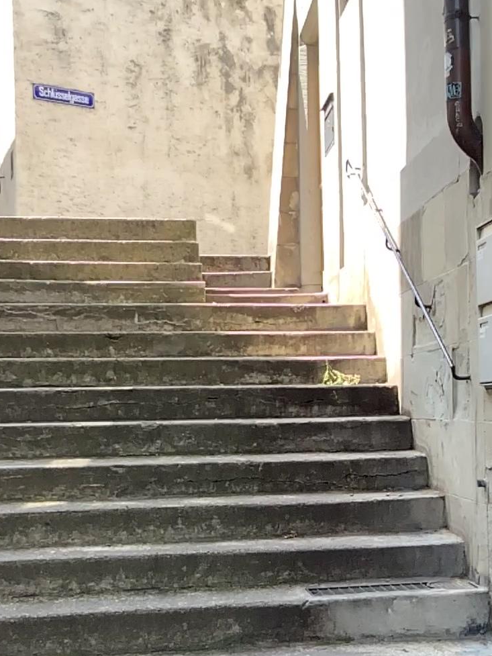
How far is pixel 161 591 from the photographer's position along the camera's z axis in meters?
4.14

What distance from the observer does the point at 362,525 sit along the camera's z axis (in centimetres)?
464

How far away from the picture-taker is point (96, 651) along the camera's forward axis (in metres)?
3.80

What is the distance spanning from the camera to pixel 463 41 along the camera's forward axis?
4.26 m

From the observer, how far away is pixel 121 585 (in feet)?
13.6

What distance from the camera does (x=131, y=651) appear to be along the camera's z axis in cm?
381

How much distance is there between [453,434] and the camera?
4629 mm

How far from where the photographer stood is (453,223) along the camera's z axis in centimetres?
455

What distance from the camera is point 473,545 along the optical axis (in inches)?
168
